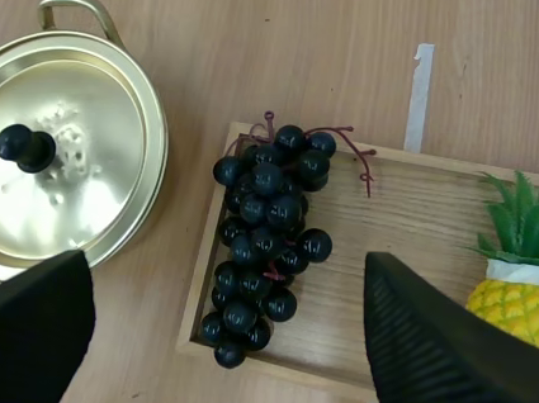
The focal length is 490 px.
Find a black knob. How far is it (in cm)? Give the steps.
Position in the image: (31, 148)
Endpoints: (17, 163), (33, 132)
Apparent size = sqrt((33 - 17)^2 + (163 - 132)^2) = 35 px
True size ≈ 2.2 cm
Distance from the camera = focal length * true size / apparent size = 490 * 2.2 / 35 = 30.8 cm
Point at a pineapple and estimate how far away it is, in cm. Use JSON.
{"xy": [518, 300], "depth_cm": 26.8}
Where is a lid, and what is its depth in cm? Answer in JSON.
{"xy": [56, 114], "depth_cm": 32.4}
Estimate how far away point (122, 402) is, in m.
0.343
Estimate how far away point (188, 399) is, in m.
0.337
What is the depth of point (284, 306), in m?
0.305
